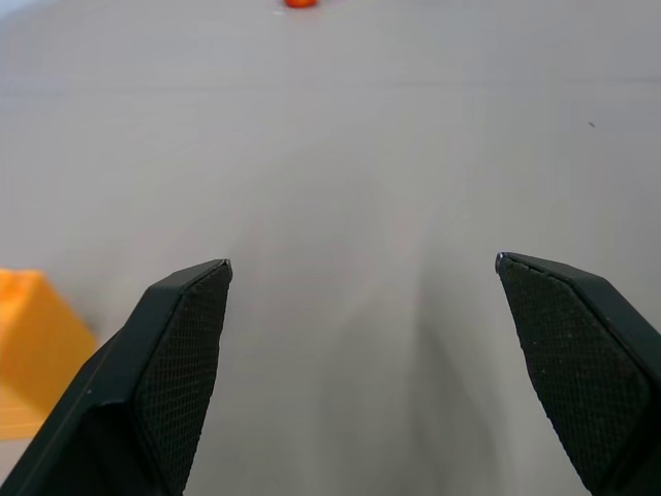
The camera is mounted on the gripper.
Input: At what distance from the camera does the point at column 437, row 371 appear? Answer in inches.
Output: approx. 5.3 in
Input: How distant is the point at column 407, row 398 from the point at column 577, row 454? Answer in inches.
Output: approx. 2.5 in
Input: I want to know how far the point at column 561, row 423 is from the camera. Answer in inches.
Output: approx. 2.9 in
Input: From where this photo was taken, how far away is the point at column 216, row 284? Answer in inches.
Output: approx. 3.5 in
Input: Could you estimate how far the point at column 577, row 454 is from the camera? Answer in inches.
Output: approx. 2.7 in
